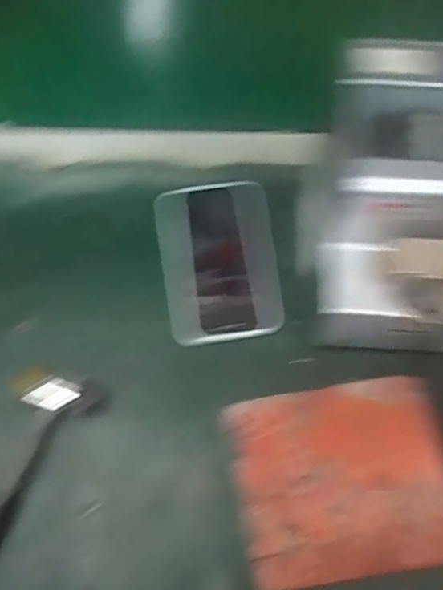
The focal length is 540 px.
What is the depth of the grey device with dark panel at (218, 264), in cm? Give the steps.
Opposite edges: (207, 184), (231, 340)
True size ~ 13.7 cm
Size in pixels = sqrt((231 - 207)**2 + (340 - 184)**2) = 158 px
Depth = focal length * true size / size in pixels = 540 * 13.7 / 158 = 46.8 cm
